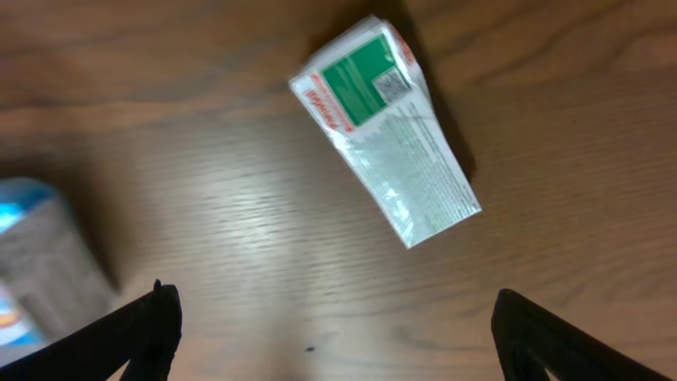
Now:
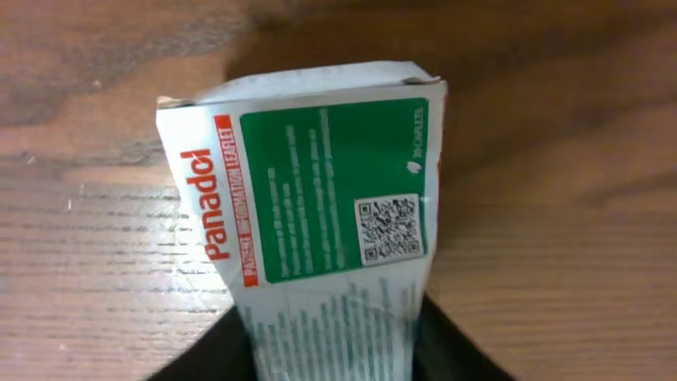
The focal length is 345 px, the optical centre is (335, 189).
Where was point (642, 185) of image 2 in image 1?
[498, 71]
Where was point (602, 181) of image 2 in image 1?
[477, 73]
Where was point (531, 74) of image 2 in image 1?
[427, 26]
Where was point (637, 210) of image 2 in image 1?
[499, 85]
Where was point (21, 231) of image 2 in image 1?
[194, 152]
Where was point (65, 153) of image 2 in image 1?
[213, 106]
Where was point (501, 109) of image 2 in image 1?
[417, 46]
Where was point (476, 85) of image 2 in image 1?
[402, 36]
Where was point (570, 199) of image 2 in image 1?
[463, 85]
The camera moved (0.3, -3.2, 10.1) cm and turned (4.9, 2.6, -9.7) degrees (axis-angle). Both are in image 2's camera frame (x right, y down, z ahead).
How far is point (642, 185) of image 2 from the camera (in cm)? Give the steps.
Same point in image 1: (498, 71)
Lens distortion: small
Corrected for the turn = (498, 71) rotated by (-4.9, -2.6, 9.7) degrees = (490, 131)
Shift in x = 490 − 642 = -152 px
Pixels from centre = 490 − 335 = 155 px
Depth = (focal length × move right − pixels from centre × move ahead) / shift = (345 × 0.3 − 155 × 10.1) / (-152) = (103.5 − 1565.5) / (-152) = -1462 / (-152) = 9.6 cm
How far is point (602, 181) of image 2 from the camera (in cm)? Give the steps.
Same point in image 1: (477, 73)
Lens distortion: small
Corrected for the turn = (477, 73) rotated by (-4.9, -2.6, 9.7) degrees = (471, 130)
Shift in x = 471 − 602 = -131 px
Pixels from centre = 471 − 335 = 136 px
Depth = (focal length × move right − pixels from centre × move ahead) / shift = (345 × 0.3 − 136 × 10.1) / (-131) = (103.5 − 1373.6) / (-131) = -1270.1 / (-131) = 9.7 cm
